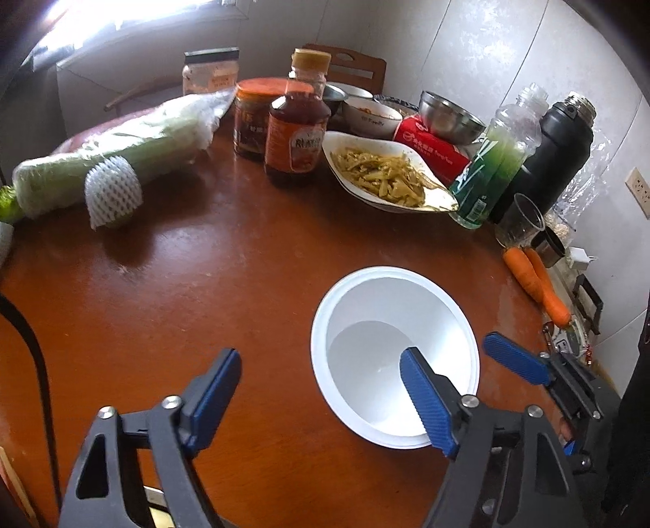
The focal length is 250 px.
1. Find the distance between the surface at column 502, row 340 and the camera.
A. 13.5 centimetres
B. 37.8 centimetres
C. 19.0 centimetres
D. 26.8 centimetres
A
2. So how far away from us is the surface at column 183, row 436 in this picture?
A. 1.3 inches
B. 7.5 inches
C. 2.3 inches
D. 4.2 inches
C
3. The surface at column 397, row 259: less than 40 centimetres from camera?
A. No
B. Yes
B
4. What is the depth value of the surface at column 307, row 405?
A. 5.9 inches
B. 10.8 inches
A
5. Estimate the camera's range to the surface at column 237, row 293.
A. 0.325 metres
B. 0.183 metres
B
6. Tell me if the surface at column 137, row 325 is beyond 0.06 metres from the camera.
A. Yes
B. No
A
